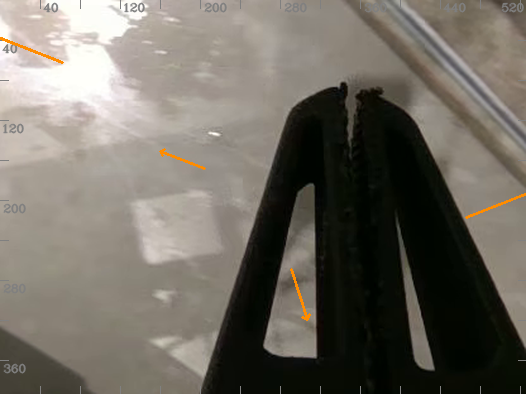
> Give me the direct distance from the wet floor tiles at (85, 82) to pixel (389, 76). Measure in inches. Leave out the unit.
10.1
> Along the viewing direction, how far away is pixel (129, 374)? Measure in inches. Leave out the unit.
28.3
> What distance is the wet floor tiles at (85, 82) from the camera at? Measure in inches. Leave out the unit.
26.7
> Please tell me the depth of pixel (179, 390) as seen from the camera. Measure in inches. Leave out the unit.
28.5
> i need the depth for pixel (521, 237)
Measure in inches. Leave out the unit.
27.8
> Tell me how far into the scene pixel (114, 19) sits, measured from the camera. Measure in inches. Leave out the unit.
26.4
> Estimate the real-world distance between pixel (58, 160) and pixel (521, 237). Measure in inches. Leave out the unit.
15.8
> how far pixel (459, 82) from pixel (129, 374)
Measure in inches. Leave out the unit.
14.8
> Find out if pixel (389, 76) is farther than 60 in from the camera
no
